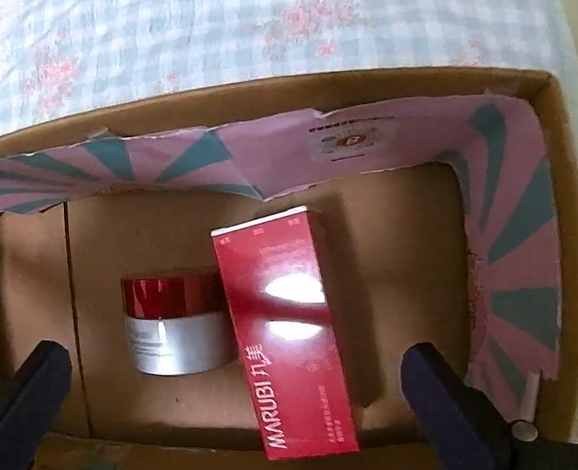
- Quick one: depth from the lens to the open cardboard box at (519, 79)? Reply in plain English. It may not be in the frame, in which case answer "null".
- The depth is 8.7 cm.
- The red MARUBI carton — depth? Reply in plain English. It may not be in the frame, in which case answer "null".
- 14.7 cm.
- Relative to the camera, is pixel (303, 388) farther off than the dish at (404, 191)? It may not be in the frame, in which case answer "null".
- null
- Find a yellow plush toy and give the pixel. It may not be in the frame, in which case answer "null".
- null
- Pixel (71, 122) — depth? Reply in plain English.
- It's 10.1 cm away.
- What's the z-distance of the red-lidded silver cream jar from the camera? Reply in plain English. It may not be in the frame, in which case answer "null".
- I'd estimate 14.8 cm.
